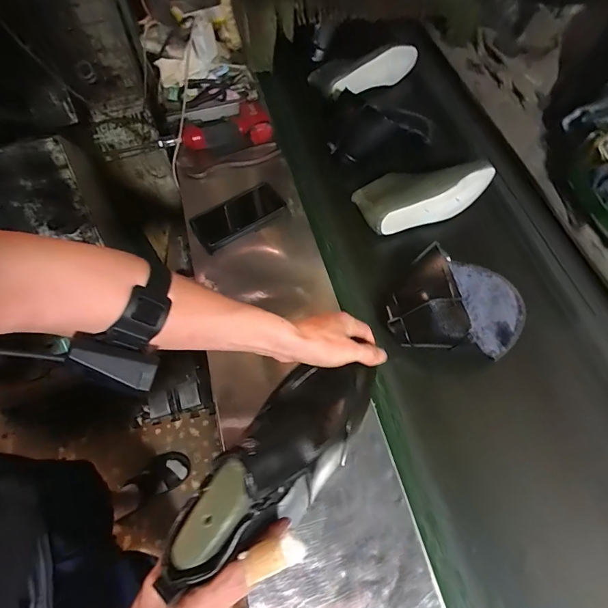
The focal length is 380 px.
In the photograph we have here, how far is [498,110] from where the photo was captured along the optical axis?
920 mm

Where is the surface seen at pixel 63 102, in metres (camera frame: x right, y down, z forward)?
(-0.647, -0.542, 1.025)

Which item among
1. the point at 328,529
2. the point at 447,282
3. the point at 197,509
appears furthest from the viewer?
the point at 447,282

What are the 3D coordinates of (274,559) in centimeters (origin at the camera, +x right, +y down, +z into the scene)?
(-2.7, 22.8, 34.1)

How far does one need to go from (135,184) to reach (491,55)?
1125 mm

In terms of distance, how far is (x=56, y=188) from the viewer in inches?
32.68

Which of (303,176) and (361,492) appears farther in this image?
(303,176)

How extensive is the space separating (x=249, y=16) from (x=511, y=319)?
0.900m

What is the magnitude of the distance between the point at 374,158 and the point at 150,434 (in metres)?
1.137

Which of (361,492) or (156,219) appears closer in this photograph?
(361,492)

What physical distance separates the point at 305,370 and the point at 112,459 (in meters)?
1.128

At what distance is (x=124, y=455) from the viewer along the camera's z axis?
1.293 meters

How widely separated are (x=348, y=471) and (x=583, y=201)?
2.100 ft

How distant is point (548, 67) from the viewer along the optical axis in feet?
2.811

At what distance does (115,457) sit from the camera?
1.287 metres

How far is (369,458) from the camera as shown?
1.717 ft

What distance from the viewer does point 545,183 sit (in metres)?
0.798

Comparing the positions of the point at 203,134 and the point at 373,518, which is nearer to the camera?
the point at 373,518

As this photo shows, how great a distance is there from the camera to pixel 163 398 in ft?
4.480

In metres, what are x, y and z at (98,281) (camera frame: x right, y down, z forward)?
(-0.153, -0.017, 0.284)

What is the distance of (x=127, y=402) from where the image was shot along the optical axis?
4.521 feet

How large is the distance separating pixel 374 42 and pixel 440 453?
1.032m

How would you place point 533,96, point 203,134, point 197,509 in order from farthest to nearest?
1. point 533,96
2. point 203,134
3. point 197,509
